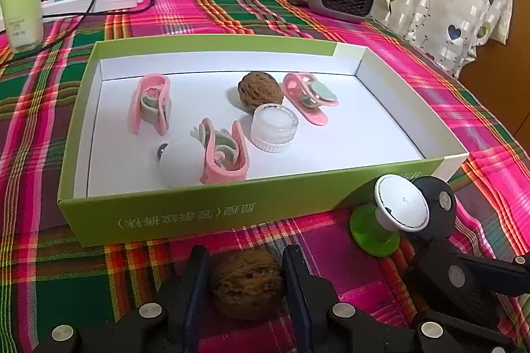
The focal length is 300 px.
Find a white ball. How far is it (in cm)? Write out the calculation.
Location: (182, 159)
Endpoints: (160, 162), (203, 162)
Size in pixels = 203 - 160 = 43 px
Actual size ≈ 2.1 cm
Distance from the camera = focal length * actual size / size in pixels = 300 * 2.1 / 43 = 14.7 cm
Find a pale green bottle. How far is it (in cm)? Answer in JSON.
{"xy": [19, 33], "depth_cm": 21.8}
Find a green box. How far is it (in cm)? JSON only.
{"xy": [385, 116], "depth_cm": 23.3}
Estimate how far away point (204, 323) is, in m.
0.110
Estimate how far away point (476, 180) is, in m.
0.201
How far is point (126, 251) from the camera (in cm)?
12.4
